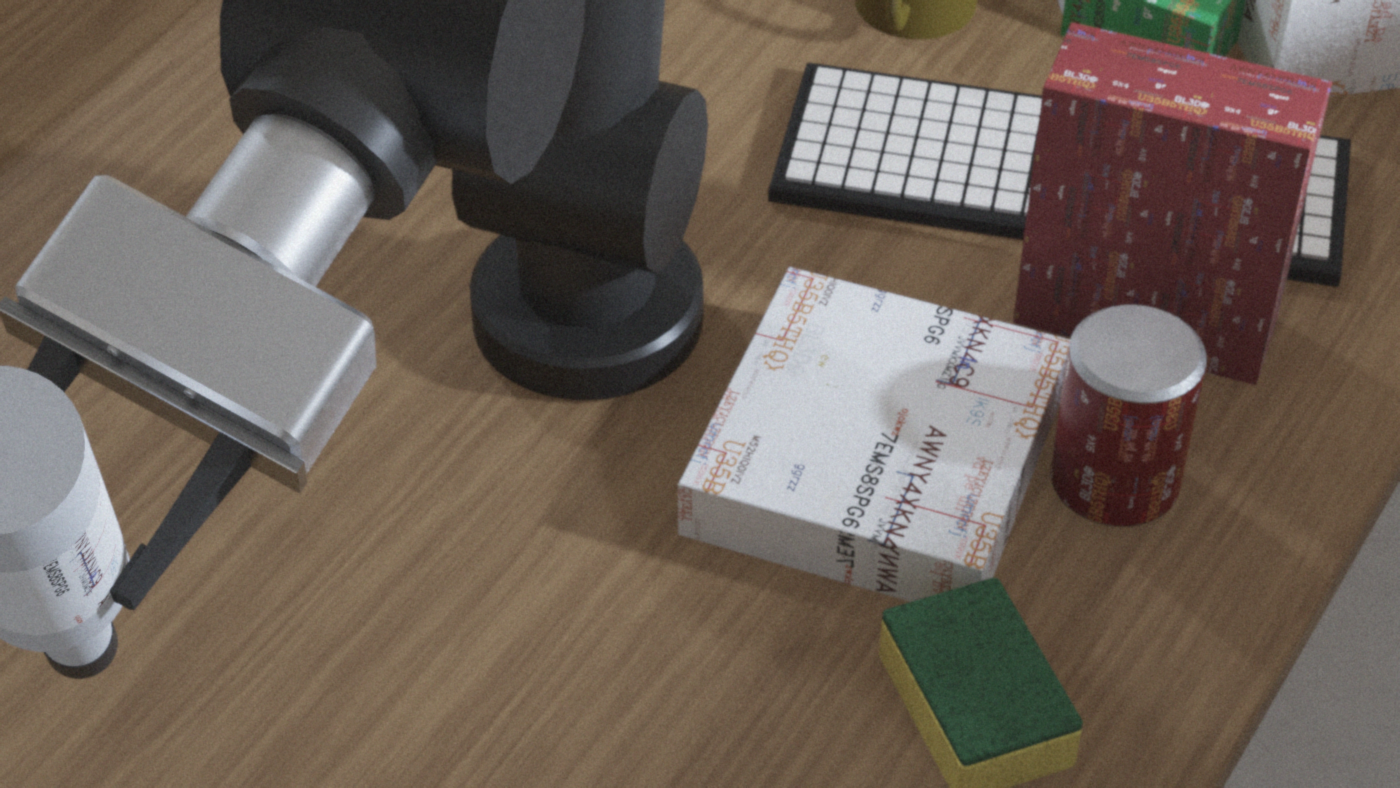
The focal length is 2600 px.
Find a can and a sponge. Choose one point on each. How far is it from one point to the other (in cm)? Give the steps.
Can: at (1127, 414), depth ≈ 139.3 cm
Sponge: at (979, 687), depth ≈ 133.8 cm
Gap across the image ≈ 16.4 cm
Depth gap = 139.3 − 133.8 = 5.5 cm
Distance = √(gap across the image² + depth gap²) = √(16.4² + 5.5²) = 17.3 cm
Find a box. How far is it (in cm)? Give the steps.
Pixel: (874, 439)
Edge pixels: (724, 394), (1028, 482)
Span in pixels = √((1028 − 724)² + (482 − 394)²) = 316 px
True span ≈ 17.8 cm
Distance from the camera = focal length × true span / span in pixels = 2600 × 17.8 / 316 = 146.5 cm
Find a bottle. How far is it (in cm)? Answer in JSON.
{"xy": [54, 531], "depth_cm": 86.8}
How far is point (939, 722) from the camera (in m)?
1.33
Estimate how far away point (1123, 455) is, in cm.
141.6
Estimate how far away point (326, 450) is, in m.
1.50
